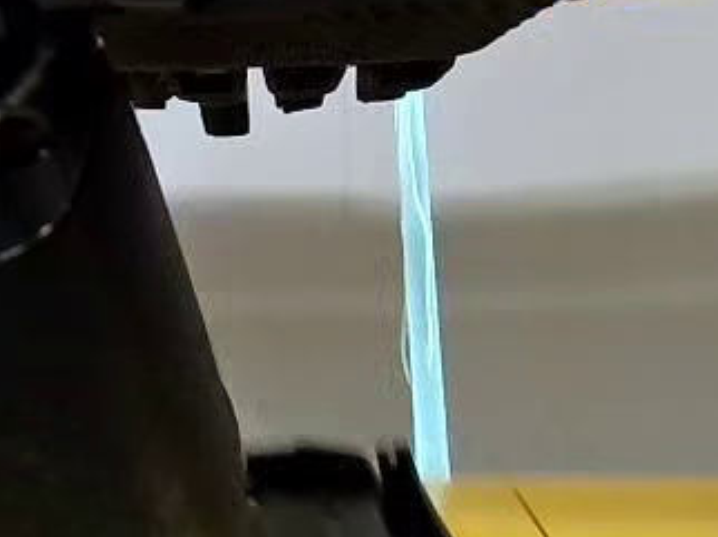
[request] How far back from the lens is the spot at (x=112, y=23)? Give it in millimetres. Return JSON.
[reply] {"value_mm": 57}
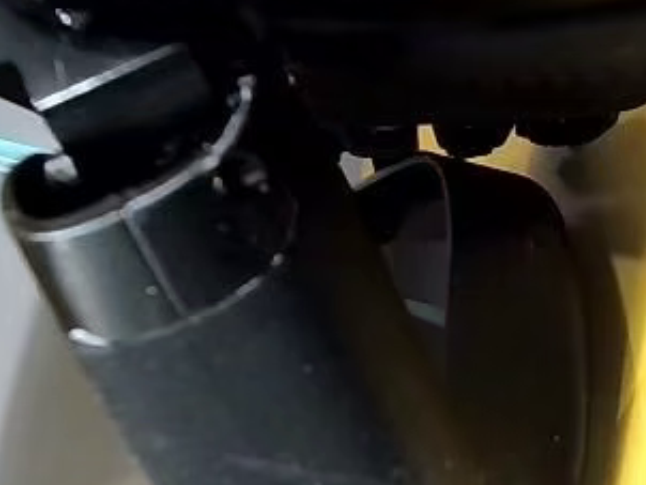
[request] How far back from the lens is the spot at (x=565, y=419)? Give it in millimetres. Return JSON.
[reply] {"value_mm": 131}
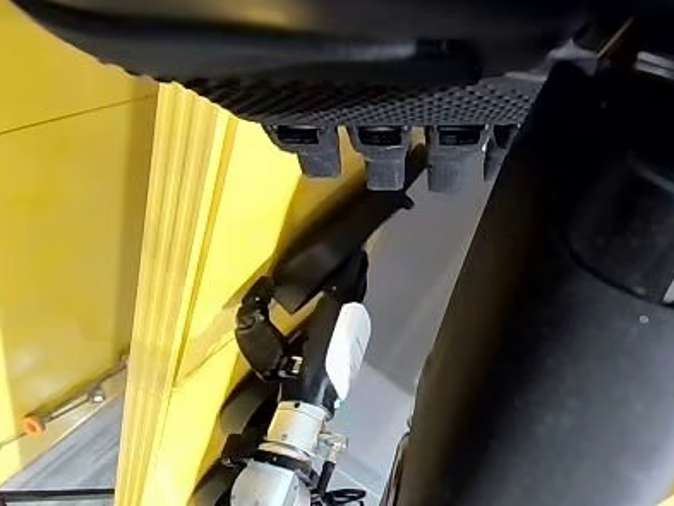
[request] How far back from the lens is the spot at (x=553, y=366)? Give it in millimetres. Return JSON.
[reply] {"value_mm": 70}
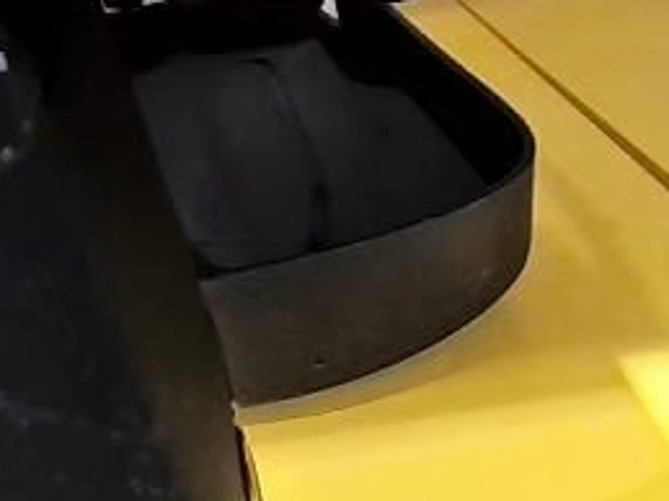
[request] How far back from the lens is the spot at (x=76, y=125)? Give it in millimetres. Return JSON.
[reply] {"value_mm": 60}
